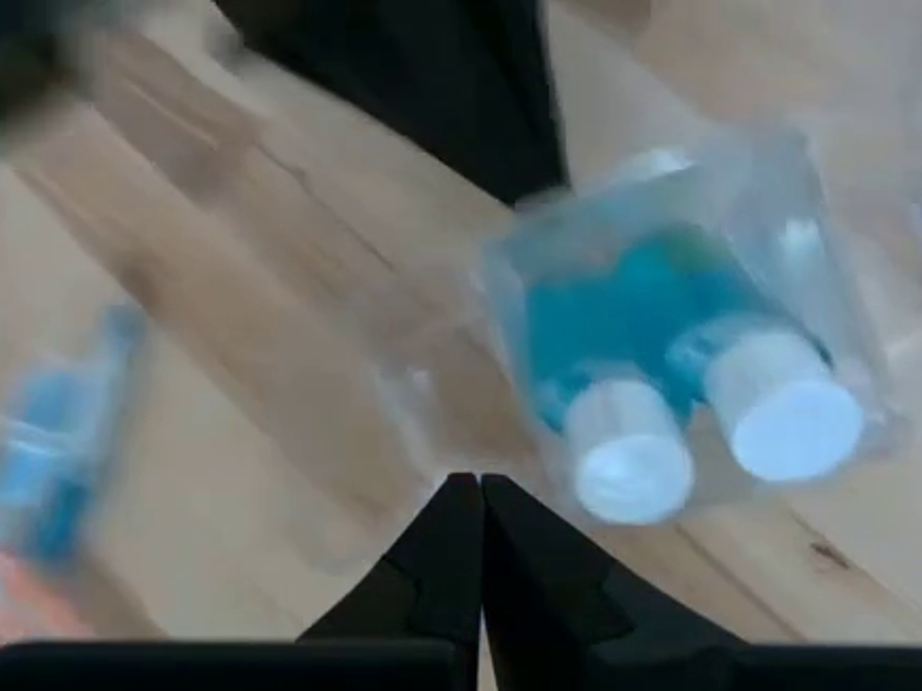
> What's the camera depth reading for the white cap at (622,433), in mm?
Somewhere near 135 mm.
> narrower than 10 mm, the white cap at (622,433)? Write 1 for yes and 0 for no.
0
